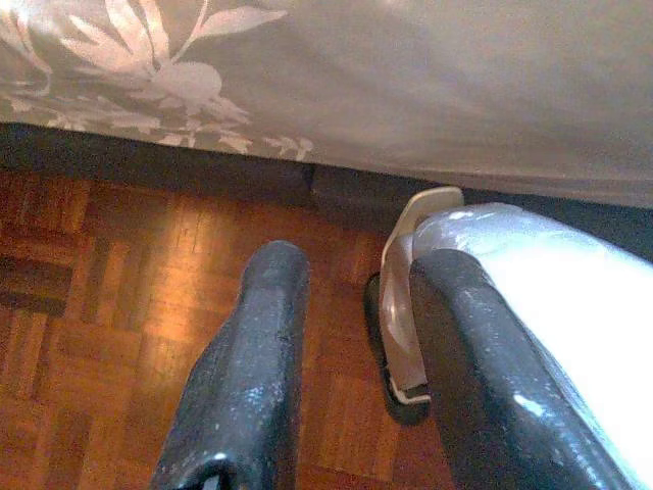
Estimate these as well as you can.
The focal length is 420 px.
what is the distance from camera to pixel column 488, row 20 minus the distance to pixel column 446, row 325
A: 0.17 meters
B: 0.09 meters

B

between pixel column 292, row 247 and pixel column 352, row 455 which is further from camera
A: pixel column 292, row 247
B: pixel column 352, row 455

B

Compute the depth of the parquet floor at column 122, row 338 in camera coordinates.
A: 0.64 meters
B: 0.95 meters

A

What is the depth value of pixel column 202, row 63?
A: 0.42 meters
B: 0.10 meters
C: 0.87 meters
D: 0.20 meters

D

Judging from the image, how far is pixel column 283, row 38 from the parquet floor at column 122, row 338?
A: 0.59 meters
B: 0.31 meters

A

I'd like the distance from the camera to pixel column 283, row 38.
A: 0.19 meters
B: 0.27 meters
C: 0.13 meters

A

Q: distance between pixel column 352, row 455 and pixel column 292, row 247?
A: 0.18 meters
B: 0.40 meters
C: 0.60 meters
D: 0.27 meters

C

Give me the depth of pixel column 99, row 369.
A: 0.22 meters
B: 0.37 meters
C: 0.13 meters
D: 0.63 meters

D

